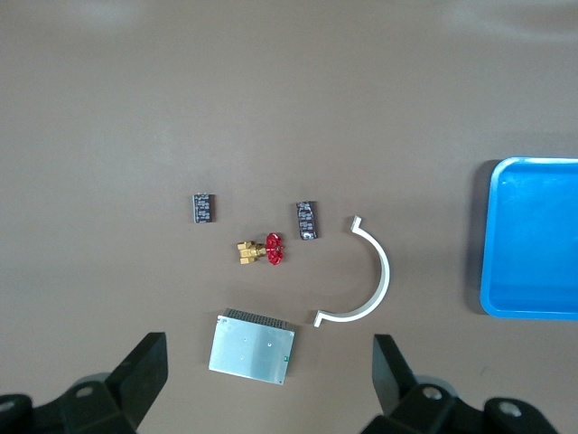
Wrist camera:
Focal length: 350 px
Q1. Side offset from my fingertips to the silver box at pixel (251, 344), in centimetres?
A1. 5.7 cm left.

Q2. Quick check: fingertips to the silver box, along the approach axis, how far, in centimetres?
A2. About 40.0 cm.

Q3. What depth would a depth sensor at the camera report for the red-handled brass valve, in centimetres?
A3. About 57.7 cm.

